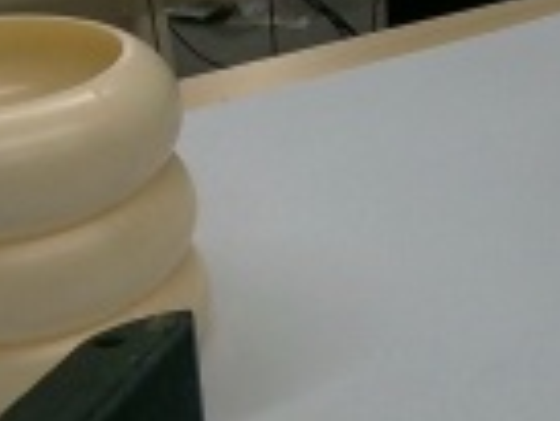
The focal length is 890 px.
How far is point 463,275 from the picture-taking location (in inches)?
14.48

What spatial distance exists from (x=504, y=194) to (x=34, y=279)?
234mm

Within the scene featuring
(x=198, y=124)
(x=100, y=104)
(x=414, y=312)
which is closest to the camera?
(x=100, y=104)

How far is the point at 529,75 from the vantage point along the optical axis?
1.801 feet

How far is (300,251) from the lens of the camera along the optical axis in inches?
17.11

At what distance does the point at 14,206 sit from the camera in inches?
10.07

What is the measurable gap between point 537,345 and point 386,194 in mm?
165

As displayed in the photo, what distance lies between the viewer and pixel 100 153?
26.4 centimetres

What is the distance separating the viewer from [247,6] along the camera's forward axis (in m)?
1.52

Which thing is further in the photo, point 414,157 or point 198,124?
point 198,124

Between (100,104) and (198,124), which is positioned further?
(198,124)

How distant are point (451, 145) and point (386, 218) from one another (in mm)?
81

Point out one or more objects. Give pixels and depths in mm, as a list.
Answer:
- holder (6, 210): 256 mm

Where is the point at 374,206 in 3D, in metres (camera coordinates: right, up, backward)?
(0.048, 0.002, -0.452)

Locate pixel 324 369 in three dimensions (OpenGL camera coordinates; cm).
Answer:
(1.8, -6.1, -34.1)

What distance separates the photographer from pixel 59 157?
25.6 centimetres

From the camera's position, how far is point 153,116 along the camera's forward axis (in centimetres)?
27.9

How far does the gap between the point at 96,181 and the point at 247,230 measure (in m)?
0.21
